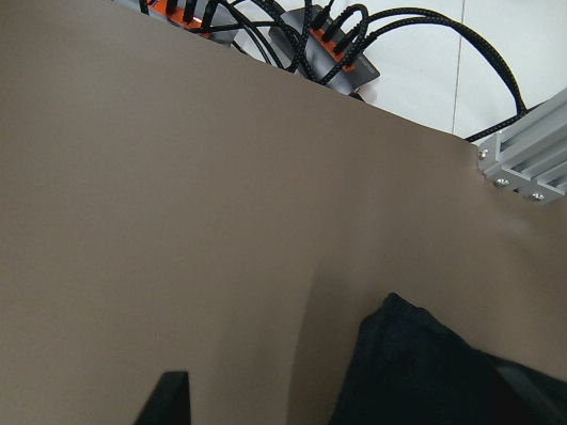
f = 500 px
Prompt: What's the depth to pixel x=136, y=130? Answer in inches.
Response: 12.4 in.

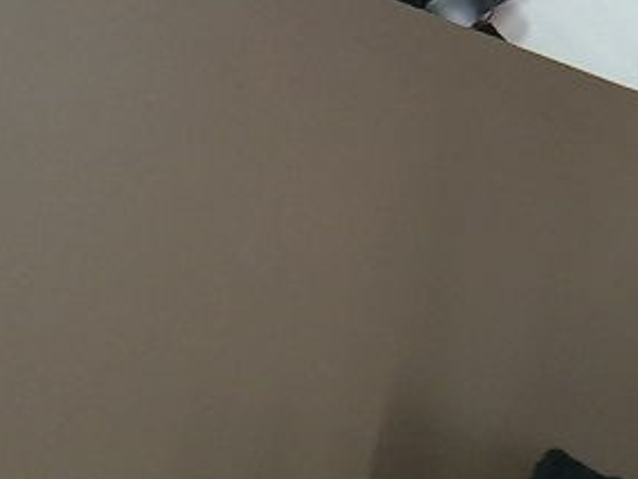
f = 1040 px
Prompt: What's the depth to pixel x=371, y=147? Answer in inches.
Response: 13.6 in.

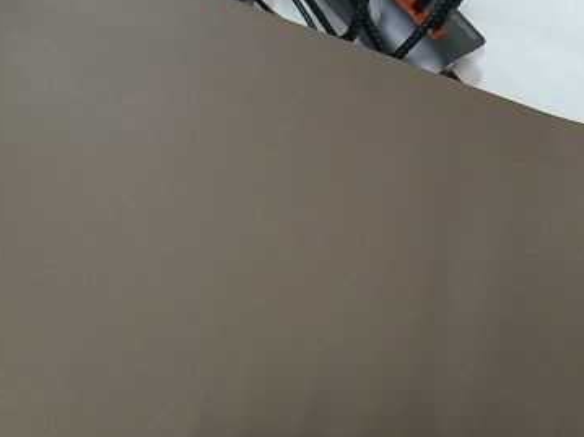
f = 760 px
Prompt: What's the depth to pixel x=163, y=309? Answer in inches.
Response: 11.4 in.

